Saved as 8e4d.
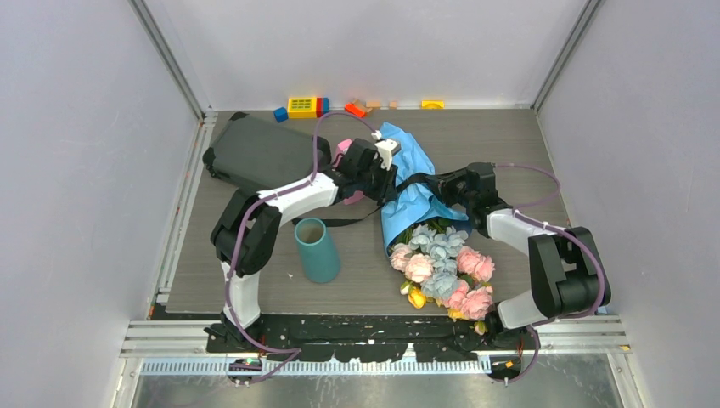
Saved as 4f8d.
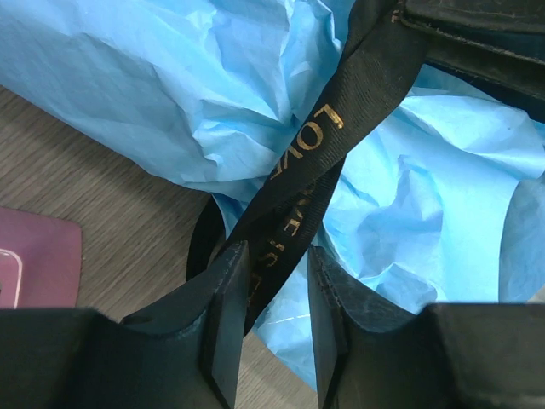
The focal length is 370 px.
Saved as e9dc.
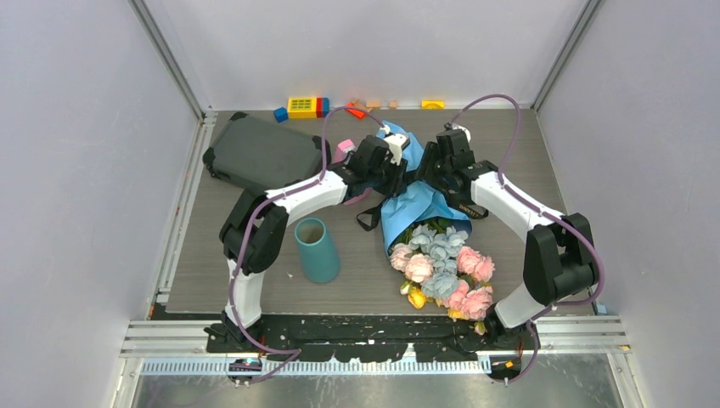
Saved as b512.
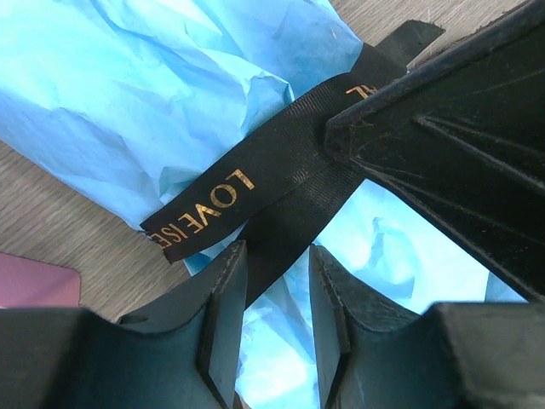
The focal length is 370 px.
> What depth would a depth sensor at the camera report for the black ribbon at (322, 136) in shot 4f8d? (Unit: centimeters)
about 12.2 centimeters
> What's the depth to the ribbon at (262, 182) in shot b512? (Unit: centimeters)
about 13.2 centimeters
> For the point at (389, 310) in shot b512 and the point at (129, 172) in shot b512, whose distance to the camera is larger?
the point at (129, 172) in shot b512
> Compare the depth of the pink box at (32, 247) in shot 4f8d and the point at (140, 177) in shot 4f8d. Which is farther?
the point at (140, 177) in shot 4f8d
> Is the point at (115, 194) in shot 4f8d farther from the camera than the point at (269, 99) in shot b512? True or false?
true
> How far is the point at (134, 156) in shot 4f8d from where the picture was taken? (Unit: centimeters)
about 15.2 centimeters
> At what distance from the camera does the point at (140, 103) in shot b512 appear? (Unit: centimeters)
about 13.1 centimeters
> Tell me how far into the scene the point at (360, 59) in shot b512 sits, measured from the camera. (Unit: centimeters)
about 15.9 centimeters
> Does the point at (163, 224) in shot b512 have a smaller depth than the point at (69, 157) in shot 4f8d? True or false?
true
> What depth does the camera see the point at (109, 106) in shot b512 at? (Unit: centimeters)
about 13.0 centimeters
